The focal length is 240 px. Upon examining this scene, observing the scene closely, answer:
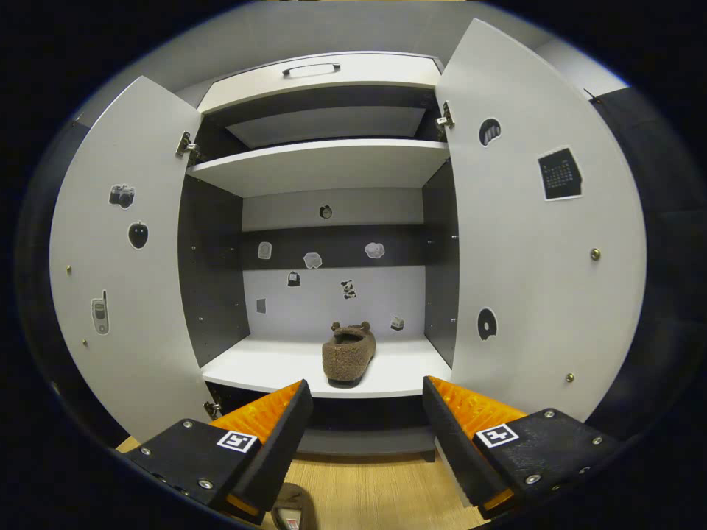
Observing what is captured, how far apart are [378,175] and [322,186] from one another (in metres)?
0.153

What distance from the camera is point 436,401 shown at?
106 millimetres

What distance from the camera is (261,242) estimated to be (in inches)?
24.03

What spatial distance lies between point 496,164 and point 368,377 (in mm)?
420

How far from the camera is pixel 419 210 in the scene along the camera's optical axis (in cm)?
59.4

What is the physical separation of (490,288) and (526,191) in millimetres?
125

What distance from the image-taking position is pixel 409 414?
1.582ft

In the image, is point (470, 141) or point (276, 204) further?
point (276, 204)

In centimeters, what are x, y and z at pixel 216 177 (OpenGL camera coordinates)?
(-28.7, 20.8, -40.2)

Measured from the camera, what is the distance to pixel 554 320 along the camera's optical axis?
0.123m

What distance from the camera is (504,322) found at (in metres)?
0.195

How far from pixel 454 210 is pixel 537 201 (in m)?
0.223

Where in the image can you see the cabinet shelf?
[258, 368]

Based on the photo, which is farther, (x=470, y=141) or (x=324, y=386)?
(x=324, y=386)

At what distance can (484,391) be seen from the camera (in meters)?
0.208

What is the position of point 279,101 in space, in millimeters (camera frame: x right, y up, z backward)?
(-152, 373, -345)

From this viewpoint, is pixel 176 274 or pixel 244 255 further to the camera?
pixel 244 255

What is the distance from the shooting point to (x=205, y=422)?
0.294m
